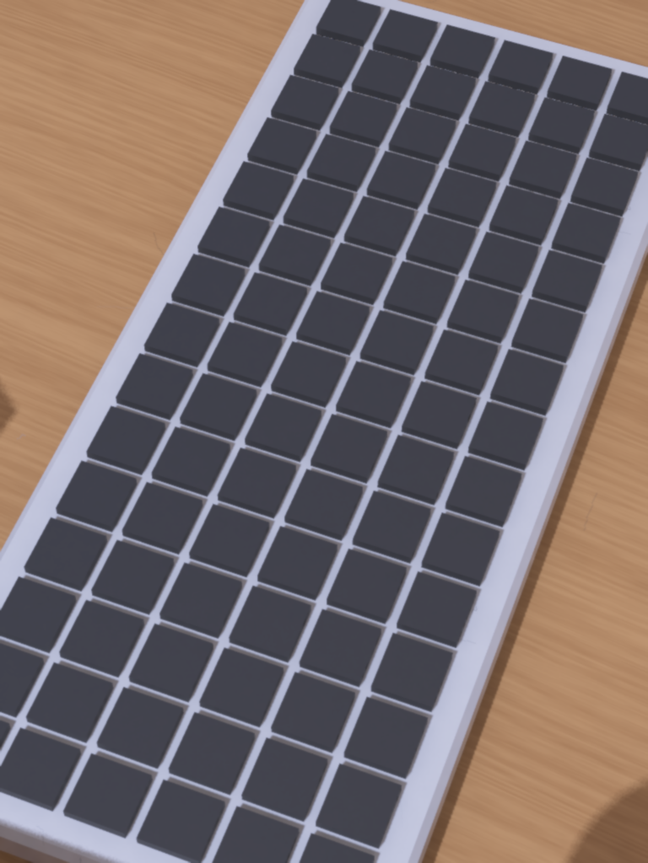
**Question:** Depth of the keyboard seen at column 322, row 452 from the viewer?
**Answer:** Approx. 0.510 m.

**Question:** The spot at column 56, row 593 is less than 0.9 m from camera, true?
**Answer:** Yes.

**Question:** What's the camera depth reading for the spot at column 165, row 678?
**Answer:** Approx. 0.473 m.

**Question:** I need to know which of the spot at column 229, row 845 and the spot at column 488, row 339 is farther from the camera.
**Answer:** The spot at column 488, row 339.

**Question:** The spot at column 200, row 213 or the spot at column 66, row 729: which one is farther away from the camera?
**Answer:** The spot at column 200, row 213.

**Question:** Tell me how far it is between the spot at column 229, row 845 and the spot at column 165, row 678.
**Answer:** Approx. 0.047 m.

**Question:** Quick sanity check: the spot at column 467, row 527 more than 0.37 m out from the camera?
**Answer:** Yes.

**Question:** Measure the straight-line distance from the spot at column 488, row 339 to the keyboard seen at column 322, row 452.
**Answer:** Approx. 0.061 m.

